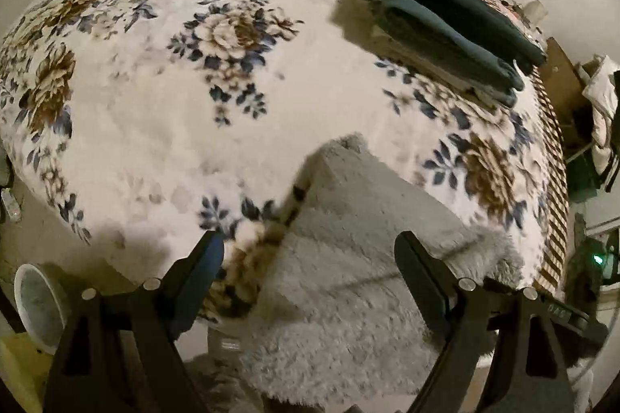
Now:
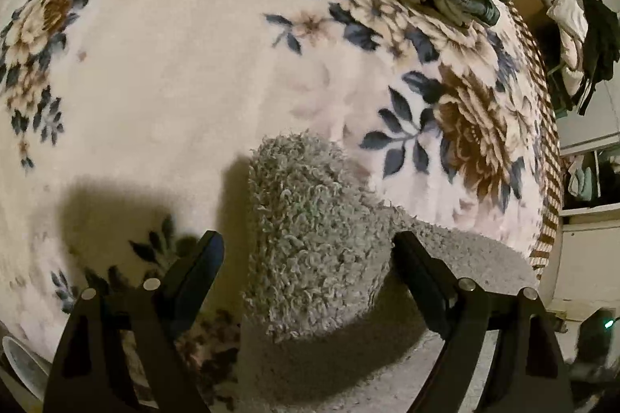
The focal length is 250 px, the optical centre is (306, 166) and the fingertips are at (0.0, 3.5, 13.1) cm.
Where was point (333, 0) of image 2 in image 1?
[415, 87]
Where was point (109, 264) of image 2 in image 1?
[269, 198]
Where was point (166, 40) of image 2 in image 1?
[332, 89]
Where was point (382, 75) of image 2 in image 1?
[437, 132]
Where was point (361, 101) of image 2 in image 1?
[425, 143]
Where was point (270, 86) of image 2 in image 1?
[384, 127]
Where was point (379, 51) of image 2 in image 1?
[436, 120]
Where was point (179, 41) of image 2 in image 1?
[338, 92]
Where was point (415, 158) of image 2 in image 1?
[450, 180]
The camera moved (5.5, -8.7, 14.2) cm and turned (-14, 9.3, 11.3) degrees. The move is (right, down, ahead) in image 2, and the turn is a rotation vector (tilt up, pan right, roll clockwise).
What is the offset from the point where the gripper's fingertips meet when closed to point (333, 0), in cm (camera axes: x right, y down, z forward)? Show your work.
Match in image 1: (415, 87)
Lens distortion: too large to triangulate
Depth by eye ≈ 17.8 cm
Right of the camera ≈ 2.3 cm
Down from the camera ≈ -14.2 cm
Offset = (right, down, depth) - fingertips = (2.3, -14.2, 17.8) - (0.0, 3.5, 13.1) = (2.3, -17.7, 4.7) cm
If I closed now, would that point be between the fingertips? no
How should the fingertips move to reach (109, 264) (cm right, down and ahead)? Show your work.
Match in image 1: (269, 198)
Lens distortion: too large to triangulate
Depth by eye ≈ 12.5 cm
Right of the camera ≈ -13.9 cm
Down from the camera ≈ 6.9 cm
Offset = (right, down, depth) - fingertips = (-13.9, 6.9, 12.5) - (0.0, 3.5, 13.1) = (-13.9, 3.4, -0.6) cm
If I closed now, would that point be between the fingertips? no
